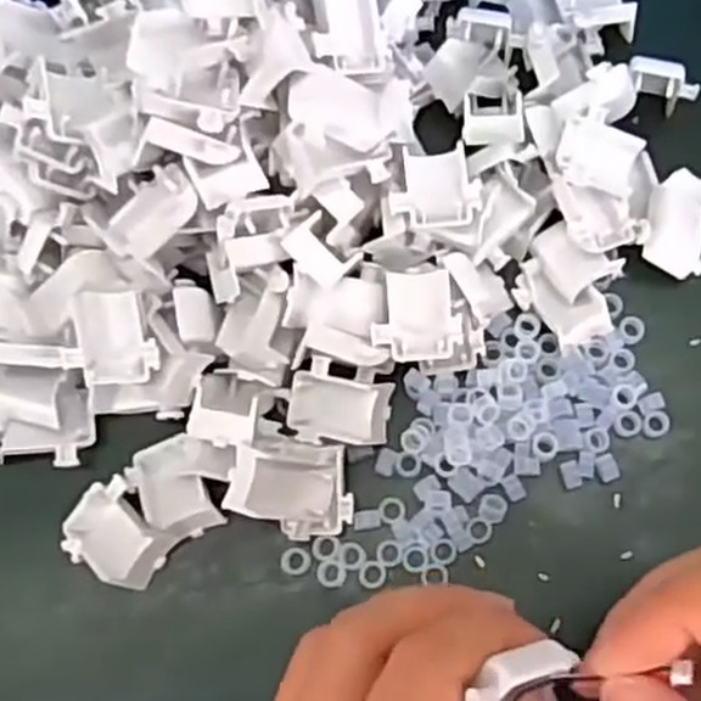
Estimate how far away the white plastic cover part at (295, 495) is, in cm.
28.9
